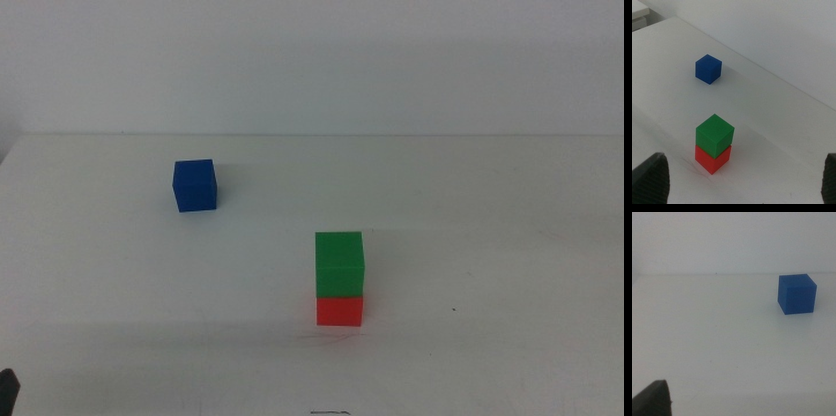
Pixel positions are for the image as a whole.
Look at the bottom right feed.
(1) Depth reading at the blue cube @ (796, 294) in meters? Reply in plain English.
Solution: The camera is 0.462 meters from the blue cube @ (796, 294).
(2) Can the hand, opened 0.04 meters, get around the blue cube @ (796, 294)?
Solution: no
